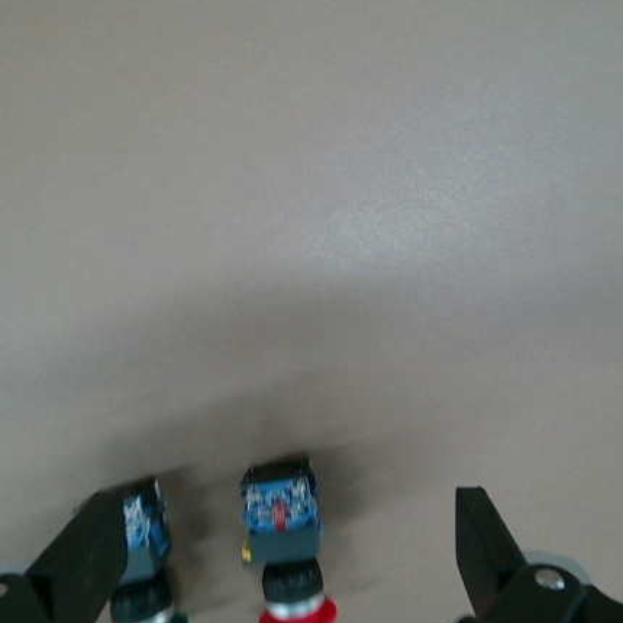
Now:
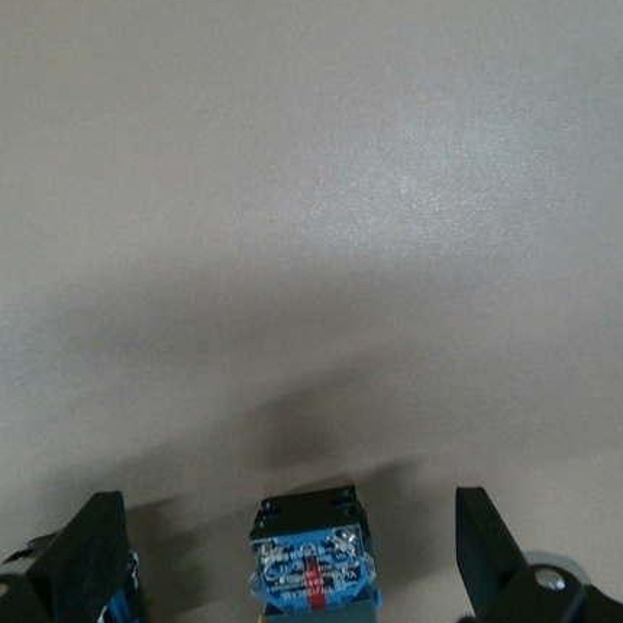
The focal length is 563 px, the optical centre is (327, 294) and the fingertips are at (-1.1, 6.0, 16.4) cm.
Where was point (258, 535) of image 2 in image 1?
[245, 484]
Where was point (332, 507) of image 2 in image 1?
[293, 471]
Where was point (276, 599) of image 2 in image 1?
[255, 525]
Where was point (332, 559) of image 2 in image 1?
[290, 500]
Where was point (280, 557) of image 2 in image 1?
[258, 498]
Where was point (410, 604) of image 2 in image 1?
[345, 536]
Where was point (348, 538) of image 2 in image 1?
[300, 486]
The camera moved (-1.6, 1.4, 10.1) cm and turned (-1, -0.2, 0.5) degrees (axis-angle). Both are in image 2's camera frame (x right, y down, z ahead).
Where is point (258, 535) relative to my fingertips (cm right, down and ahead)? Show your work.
In image 1: (245, 484)
Lens distortion: small
With the camera's turn undone = (245, 484) rotated by (1, 0.2, -0.5) degrees = (249, 474)
Parallax in y = 474 - 535 = -61 px
Pixels from centre = 474 - 294 = 180 px
Depth = (focal length * move down - pixels from centre * move ahead) / parallax = (563 * 1.4 - 180 * 10.1) / (-61) = (788.2 - 1818) / (-61) = -1029.8 / (-61) = 16.9 cm
Right of the camera = (x - centre x) * depth / focal length = (258 - 327) * 16.9 / 563 = -2.1 cm
Down from the camera = (y - centre y) * depth / focal length = (535 - 294) * 16.9 / 563 = 7.2 cm
Offset = (right, down, depth) - fingertips = (-2.1, 7.2, 16.9) - (-1.1, 6.0, 16.4) = (-1.0, 1.2, 0.5) cm
Is that point where the fingertips would close? maybe
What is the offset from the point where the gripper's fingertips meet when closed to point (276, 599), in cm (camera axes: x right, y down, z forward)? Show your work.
In image 1: (255, 525)
Lens distortion: small
With the camera's turn undone = (255, 525) rotated by (1, 0.2, -0.5) degrees = (259, 514)
Parallax in y = 514 - 599 = -85 px
Pixels from centre = 514 - 294 = 220 px
Depth = (focal length * move down - pixels from centre * move ahead) / parallax = (563 * 1.4 - 220 * 10.1) / (-85) = (788.2 - 2222) / (-85) = -1433.8 / (-85) = 16.9 cm
Right of the camera = (x - centre x) * depth / focal length = (276 - 327) * 16.9 / 563 = -1.5 cm
Down from the camera = (y - centre y) * depth / focal length = (599 - 294) * 16.9 / 563 = 9.2 cm
Offset = (right, down, depth) - fingertips = (-1.5, 9.2, 16.9) - (-1.1, 6.0, 16.4) = (-0.4, 3.2, 0.5) cm
Is that point where the fingertips would close? no
